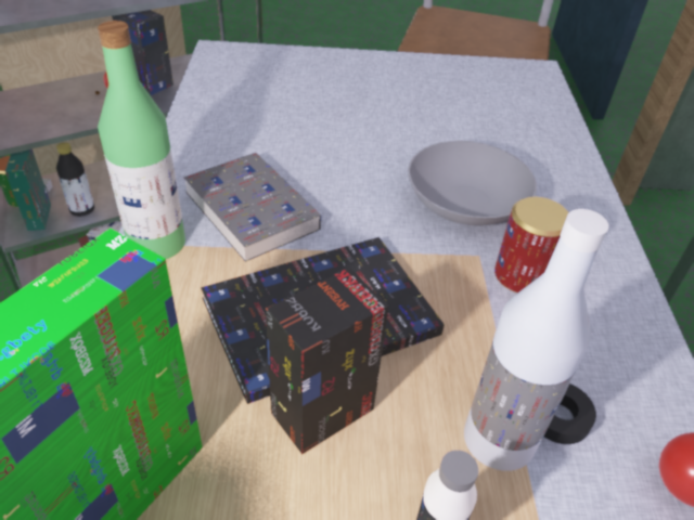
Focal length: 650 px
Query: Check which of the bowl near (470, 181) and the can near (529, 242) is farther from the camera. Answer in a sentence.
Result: Of the bowl near (470, 181) and the can near (529, 242), the one sitting further away is the bowl.
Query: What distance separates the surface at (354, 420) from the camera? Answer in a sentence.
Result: The surface at (354, 420) sits 68.7 cm from the camera.
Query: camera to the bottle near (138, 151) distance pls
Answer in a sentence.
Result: In camera coordinates, the bottle near (138, 151) has a depth of 73.0 cm.
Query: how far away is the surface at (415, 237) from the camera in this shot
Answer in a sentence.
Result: From the lens, the surface at (415, 237) is about 91.1 cm away.
